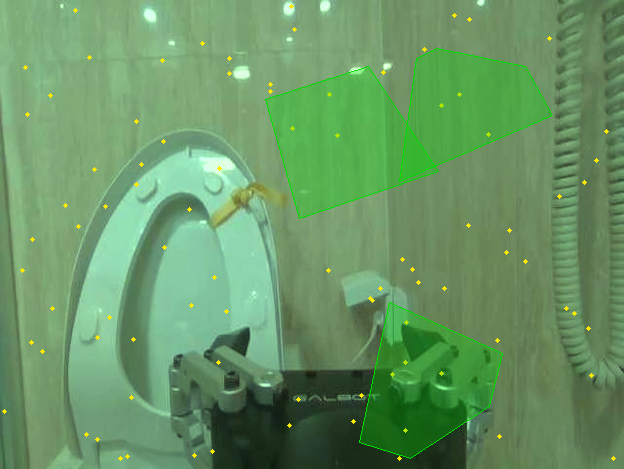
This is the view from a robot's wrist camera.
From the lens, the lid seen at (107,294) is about 57.1 cm away.
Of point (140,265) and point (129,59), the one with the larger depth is point (129,59).
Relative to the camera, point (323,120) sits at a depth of 91.3 cm.
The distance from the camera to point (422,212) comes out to 66.4 cm.
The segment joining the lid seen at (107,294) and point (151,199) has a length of 15.2 cm.
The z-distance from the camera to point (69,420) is 53.5 cm.
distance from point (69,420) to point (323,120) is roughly 76.5 cm
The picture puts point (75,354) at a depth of 54.5 cm.
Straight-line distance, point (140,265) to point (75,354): 15.3 cm.
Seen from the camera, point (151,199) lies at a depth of 61.3 cm.
